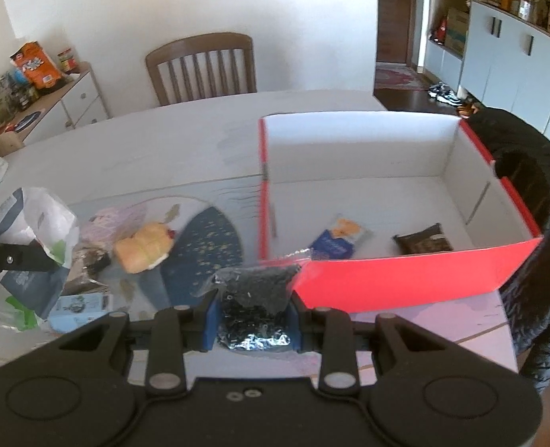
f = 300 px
**Can you tell how far the spot at (270, 439) is from the camera in inches?**
1.6 inches.

**I need to know: is the spot at (26, 117) over 15 inches from the camera? (yes/no)**
Yes.

**From the camera, how far is the spot at (237, 154) in inches?**
18.8 inches.

**Determine whether the spot at (131, 114) or the spot at (287, 209) is closer to the camera.**
The spot at (287, 209).

**The spot at (254, 4) is how far from the camera in inches?**
37.3 inches.

**What's the range from the camera to the spot at (90, 287) in inches?**
11.7 inches.

**distance from the spot at (237, 154) to the spot at (254, 4) in inches?**
35.1 inches.

